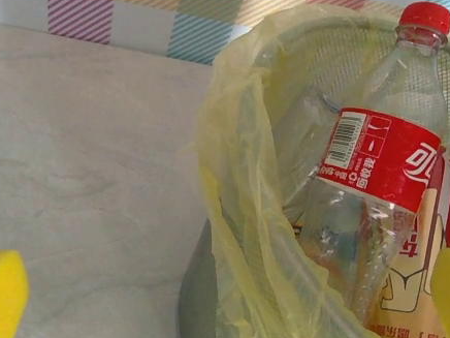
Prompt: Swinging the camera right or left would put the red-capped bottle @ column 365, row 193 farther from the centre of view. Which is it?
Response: left

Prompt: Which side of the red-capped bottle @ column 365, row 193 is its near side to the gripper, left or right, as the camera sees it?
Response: left

